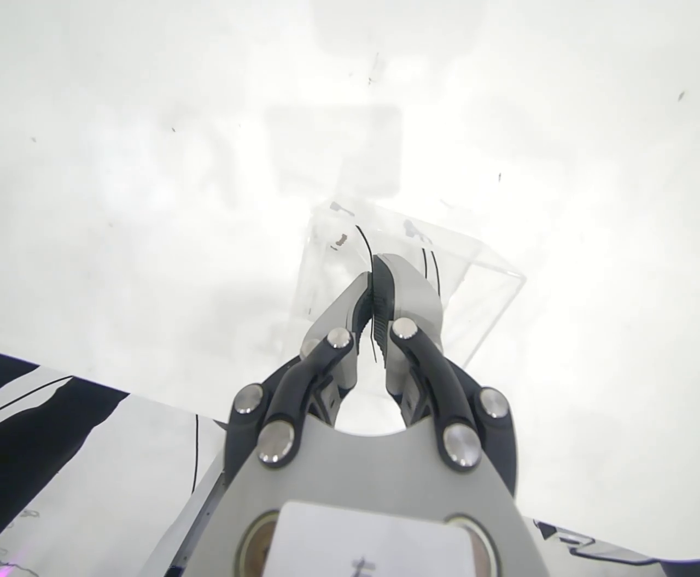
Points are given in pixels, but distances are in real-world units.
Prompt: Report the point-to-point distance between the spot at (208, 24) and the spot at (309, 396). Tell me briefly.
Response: Straight line: 15.4 centimetres.

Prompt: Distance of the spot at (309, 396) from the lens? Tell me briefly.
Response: Around 7.0 centimetres.

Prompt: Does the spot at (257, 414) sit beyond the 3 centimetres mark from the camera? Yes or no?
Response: yes

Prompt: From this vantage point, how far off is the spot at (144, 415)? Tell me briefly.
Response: 124.4 centimetres or so.

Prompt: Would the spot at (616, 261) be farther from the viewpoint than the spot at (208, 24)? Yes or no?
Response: yes

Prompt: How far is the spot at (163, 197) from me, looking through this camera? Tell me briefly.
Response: Roughly 13.7 centimetres.

